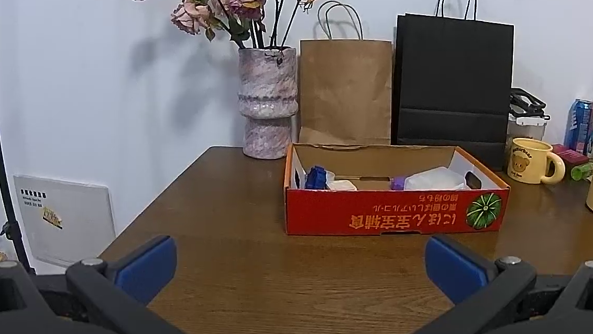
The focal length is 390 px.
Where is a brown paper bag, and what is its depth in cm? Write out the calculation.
Pixel: (346, 76)
Edge pixels: (300, 82), (391, 84)
Apparent size = √((391 - 300)² + (84 - 82)²) = 91 px
Real size ≈ 20.7 cm
Depth = focal length · real size / apparent size = 390 · 20.7 / 91 = 88.7 cm
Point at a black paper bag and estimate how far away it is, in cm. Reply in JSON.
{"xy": [453, 66], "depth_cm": 77.6}
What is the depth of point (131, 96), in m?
0.977
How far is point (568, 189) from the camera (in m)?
0.694
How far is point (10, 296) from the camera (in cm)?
7.3
